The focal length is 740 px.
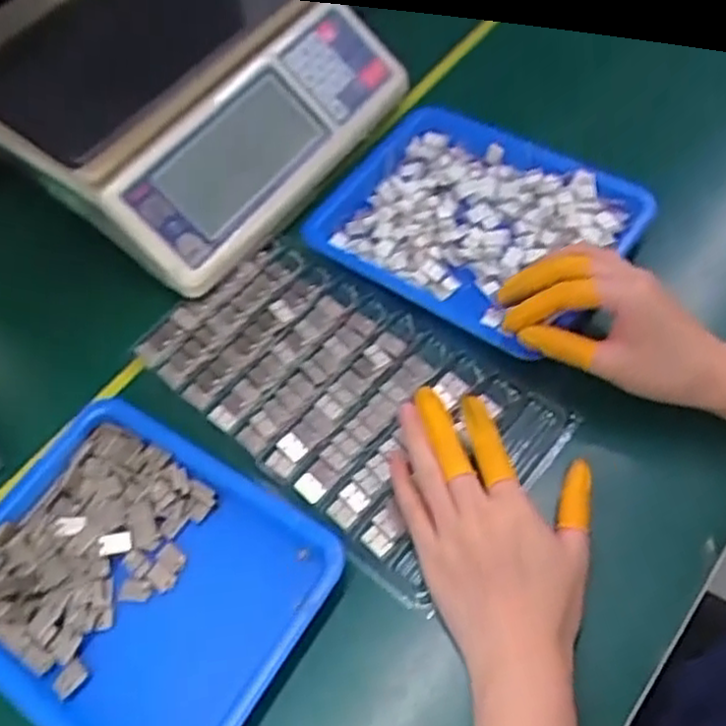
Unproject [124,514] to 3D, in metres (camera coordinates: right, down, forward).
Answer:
(-0.154, 0.098, 0.475)

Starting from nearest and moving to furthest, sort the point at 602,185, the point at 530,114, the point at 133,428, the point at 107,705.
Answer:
1. the point at 107,705
2. the point at 133,428
3. the point at 602,185
4. the point at 530,114

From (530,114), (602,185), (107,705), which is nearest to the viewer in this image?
(107,705)

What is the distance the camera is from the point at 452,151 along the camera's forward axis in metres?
0.598

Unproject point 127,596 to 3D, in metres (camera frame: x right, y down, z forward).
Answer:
(-0.145, 0.144, 0.455)

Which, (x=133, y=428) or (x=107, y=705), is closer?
(x=107, y=705)

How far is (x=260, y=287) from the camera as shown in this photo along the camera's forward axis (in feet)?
1.836

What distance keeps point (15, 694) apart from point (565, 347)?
1.258ft

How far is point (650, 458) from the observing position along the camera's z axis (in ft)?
1.439

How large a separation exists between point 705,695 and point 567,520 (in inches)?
5.01

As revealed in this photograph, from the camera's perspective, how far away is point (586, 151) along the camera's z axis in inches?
40.01

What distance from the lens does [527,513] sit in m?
0.413

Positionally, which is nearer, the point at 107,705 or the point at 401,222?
the point at 107,705

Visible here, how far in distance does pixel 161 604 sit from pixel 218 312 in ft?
0.706

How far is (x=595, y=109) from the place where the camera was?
38.86 inches

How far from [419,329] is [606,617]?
8.73 inches

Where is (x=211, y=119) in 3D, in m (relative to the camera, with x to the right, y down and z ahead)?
(-0.113, -0.182, 0.551)

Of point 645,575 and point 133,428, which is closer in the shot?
point 645,575

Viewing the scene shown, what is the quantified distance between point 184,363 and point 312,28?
28.3cm

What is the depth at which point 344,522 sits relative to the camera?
0.462 metres

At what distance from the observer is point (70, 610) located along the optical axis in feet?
1.468

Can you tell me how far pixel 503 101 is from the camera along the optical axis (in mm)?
811

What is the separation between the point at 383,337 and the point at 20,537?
0.274 meters
